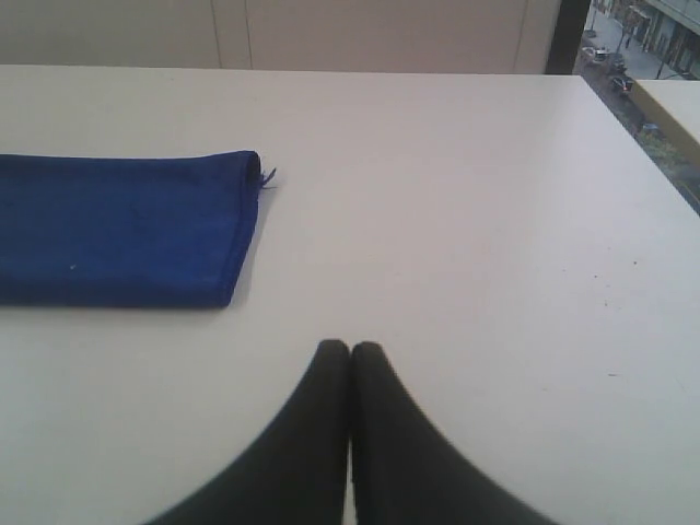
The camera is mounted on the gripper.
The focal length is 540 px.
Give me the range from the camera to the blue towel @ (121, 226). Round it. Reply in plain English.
The depth of the blue towel @ (121, 226) is 40 cm.

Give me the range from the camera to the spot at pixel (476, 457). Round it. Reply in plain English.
The depth of the spot at pixel (476, 457) is 28 cm.

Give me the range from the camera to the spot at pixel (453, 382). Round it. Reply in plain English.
The depth of the spot at pixel (453, 382) is 31 cm.

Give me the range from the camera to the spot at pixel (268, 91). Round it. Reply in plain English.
The depth of the spot at pixel (268, 91) is 65 cm.

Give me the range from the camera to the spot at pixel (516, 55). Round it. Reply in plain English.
The depth of the spot at pixel (516, 55) is 80 cm.

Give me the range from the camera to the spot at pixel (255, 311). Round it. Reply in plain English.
The depth of the spot at pixel (255, 311) is 36 cm.

